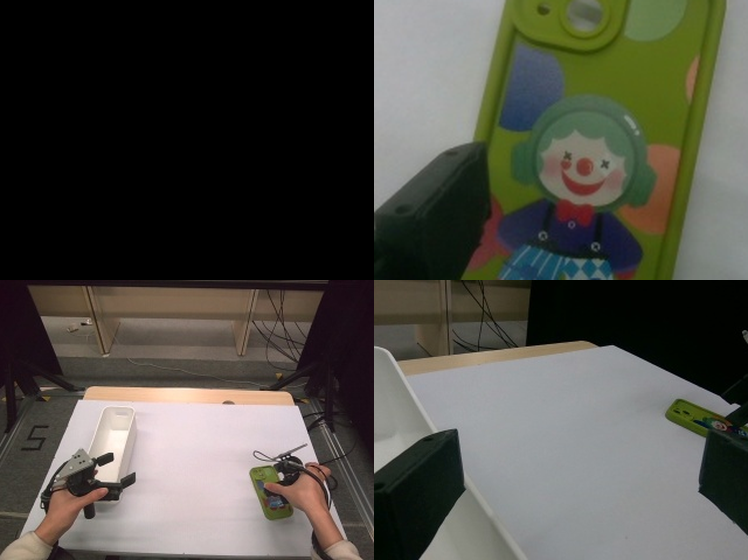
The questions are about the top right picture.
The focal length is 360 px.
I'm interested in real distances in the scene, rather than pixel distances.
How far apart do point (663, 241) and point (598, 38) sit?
2.93 inches

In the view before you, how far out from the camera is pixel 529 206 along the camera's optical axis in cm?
12.6

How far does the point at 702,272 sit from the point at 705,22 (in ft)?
0.302

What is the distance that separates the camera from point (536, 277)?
0.125 m

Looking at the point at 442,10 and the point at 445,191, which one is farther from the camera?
the point at 442,10

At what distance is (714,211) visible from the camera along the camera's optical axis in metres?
0.130

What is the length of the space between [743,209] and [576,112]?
0.073 meters

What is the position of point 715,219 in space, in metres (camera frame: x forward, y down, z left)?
(0.129, 0.030, -0.058)

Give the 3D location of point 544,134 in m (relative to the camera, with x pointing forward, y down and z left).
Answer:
(0.127, -0.002, 0.005)

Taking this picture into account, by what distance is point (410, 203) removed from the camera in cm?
6.9

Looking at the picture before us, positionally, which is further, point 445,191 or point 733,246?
point 733,246

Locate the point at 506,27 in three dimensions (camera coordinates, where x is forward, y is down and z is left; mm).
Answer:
(127, -40, 19)

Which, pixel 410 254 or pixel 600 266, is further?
pixel 600 266

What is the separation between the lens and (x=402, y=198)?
7.2 centimetres

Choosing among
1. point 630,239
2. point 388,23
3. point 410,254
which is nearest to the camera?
point 410,254

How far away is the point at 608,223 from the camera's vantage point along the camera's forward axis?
0.408 ft

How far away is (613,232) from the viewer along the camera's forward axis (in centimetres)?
12.4

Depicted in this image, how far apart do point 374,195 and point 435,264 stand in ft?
0.285

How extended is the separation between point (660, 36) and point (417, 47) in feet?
0.304

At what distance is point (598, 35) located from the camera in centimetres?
12.5

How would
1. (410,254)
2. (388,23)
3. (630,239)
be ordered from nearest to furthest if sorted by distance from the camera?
(410,254) → (630,239) → (388,23)

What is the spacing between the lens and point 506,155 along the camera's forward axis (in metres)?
0.127

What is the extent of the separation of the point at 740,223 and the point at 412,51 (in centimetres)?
14.1
